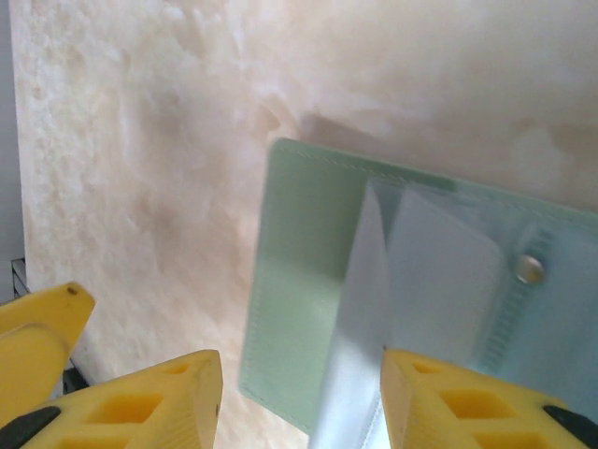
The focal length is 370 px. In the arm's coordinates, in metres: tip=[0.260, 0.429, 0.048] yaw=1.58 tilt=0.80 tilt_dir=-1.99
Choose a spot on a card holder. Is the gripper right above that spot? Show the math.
Card holder: at (482, 284)
Where the gripper would land: (342, 344)
Error right in the picture ~ 0.033 m
Error up in the picture ~ 0.021 m
Picture right, in the arm's axes = (cos(yaw), sin(yaw)) = (cos(1.58), sin(1.58)) = (-0.009, 1.000)
Picture up, in the arm's axes = (-sin(yaw), cos(yaw)) = (-1.000, -0.009)
Move = error right * picture right + error up * picture up = 0.033 * (-0.009, 1.000) + 0.021 * (-1.000, -0.009) = (-0.021, 0.033) m
Target = tip + move = (0.260, 0.429) + (-0.021, 0.033) = (0.239, 0.462) m
Distance to move = sqrt((-0.021)**2 + 0.033**2) = 0.039 m
Lined up (within 0.02 m)? 0.039 >= 0.02, so no
